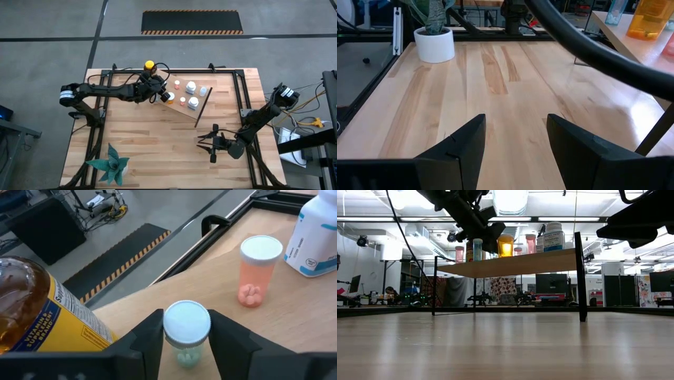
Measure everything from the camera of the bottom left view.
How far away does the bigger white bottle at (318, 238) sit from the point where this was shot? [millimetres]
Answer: 129 mm
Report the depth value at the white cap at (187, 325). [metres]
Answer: 0.087 m
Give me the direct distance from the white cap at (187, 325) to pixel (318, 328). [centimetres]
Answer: 11.5 cm
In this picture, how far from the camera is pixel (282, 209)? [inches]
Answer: 17.7 in
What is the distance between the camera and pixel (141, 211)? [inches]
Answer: 94.5 in
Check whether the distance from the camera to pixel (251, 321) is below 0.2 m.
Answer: Yes
